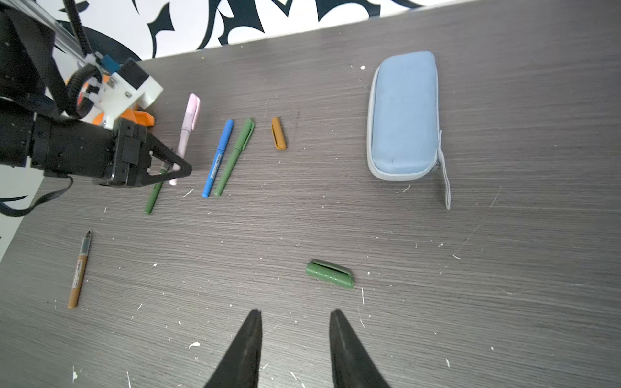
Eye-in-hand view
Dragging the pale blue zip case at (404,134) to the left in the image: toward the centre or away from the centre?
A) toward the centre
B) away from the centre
A)
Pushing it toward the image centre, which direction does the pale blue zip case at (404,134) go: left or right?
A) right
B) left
B)
